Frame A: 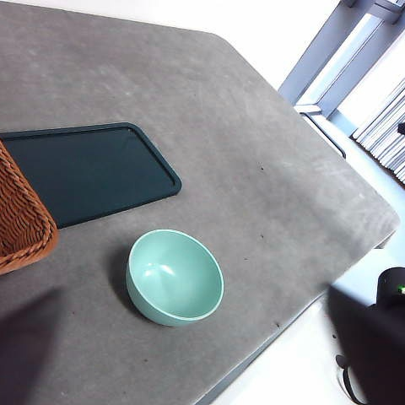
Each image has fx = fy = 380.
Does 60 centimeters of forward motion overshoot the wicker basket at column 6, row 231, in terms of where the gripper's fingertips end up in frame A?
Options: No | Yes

Yes

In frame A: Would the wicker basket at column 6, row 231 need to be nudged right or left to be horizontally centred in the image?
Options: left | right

right

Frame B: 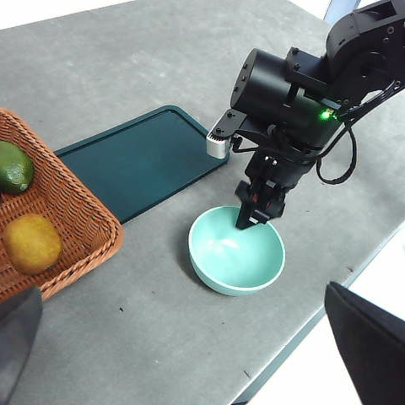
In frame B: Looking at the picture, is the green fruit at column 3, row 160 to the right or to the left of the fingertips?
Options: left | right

left

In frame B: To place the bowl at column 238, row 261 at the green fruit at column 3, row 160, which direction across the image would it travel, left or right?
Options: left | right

left

